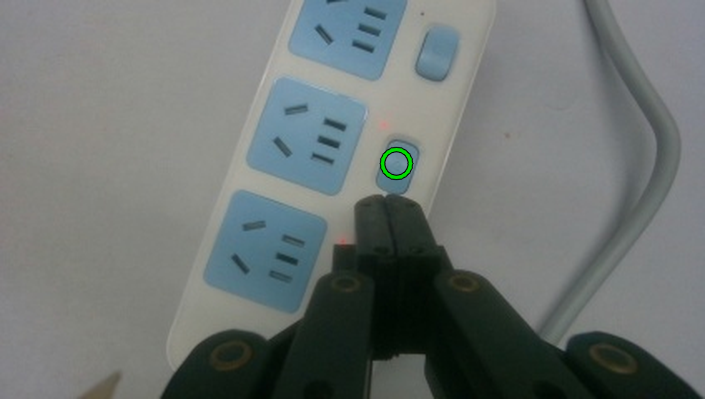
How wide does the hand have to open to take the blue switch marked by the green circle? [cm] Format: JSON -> {"value_cm": 1.1}
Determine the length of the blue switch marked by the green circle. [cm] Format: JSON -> {"value_cm": 1.8}
